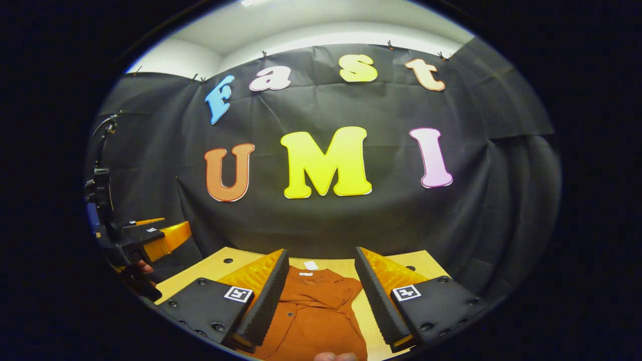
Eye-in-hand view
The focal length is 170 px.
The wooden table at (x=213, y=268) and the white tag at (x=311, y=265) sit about 50 cm from each other.
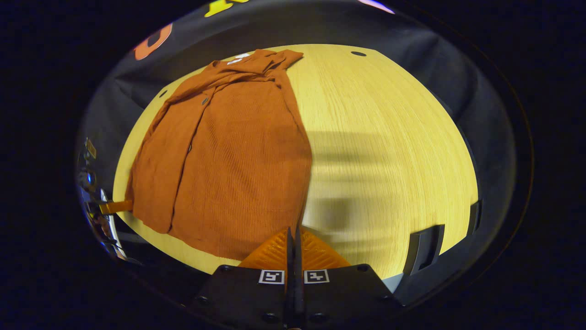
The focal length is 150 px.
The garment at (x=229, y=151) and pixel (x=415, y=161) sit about 28 cm from each other.
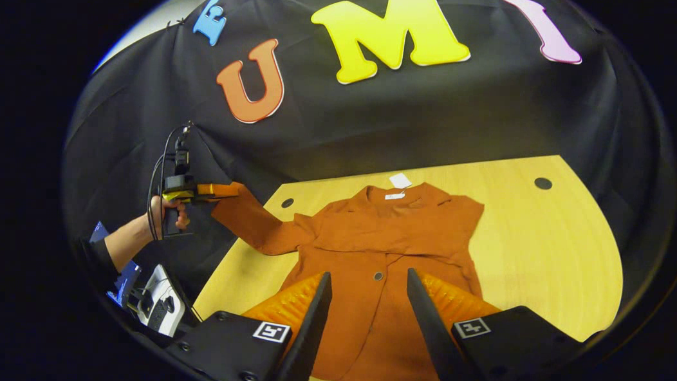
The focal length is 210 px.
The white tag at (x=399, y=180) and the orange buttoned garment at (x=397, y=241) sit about 28 cm from each other.
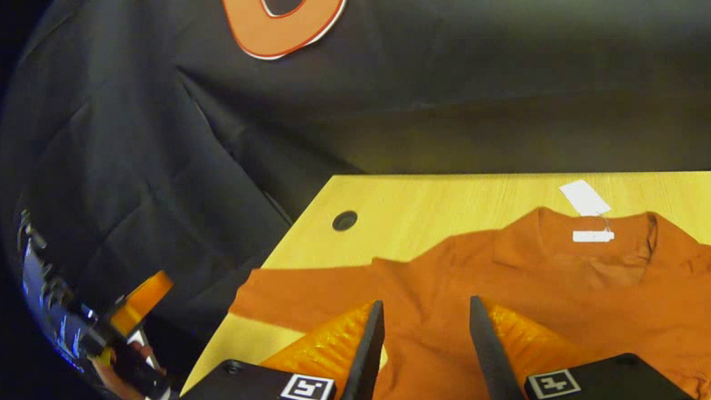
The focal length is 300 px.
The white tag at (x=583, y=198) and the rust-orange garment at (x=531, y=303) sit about 21 cm from each other.
